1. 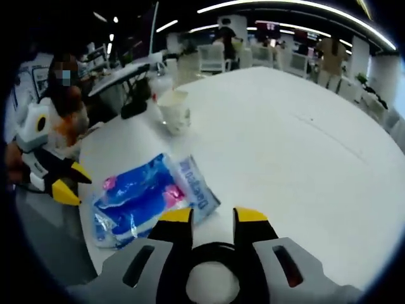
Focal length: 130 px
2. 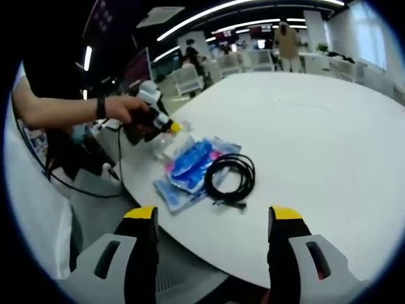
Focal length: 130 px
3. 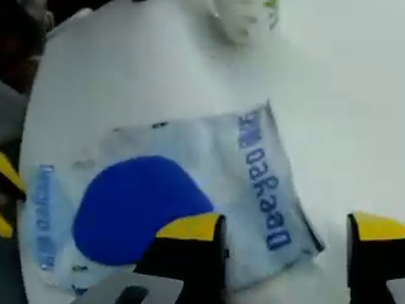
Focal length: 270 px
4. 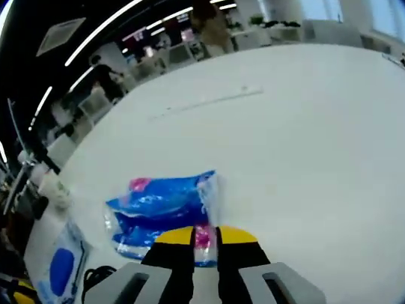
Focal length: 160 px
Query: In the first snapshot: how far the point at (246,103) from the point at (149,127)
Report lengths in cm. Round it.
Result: About 28 centimeters
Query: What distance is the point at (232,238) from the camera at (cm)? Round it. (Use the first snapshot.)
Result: About 13 centimeters
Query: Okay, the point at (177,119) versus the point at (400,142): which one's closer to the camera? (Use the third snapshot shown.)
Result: The point at (400,142)
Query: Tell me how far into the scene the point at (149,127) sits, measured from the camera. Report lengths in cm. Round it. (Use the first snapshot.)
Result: About 32 centimeters
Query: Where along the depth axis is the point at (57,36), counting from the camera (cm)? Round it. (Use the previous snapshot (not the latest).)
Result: About 42 centimeters
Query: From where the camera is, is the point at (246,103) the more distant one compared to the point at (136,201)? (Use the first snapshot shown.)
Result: Yes
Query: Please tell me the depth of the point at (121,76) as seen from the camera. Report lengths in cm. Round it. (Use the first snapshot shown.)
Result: About 32 centimeters
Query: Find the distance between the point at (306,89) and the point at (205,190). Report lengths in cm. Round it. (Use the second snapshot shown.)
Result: About 68 centimeters
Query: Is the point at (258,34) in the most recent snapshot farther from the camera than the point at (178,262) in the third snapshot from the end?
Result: Yes
